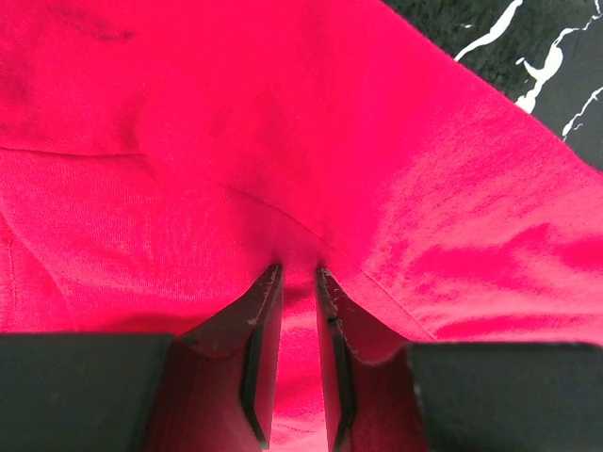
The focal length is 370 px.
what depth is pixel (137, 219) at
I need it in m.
Estimated at 0.127 m.
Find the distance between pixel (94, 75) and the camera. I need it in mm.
I'd say 105 mm.
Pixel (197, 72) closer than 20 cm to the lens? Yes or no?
Yes
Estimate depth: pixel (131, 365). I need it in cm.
Looks like 3.2 cm.
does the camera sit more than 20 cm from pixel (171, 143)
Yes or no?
No
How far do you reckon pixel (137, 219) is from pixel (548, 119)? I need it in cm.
Somewhere around 15.3 cm.
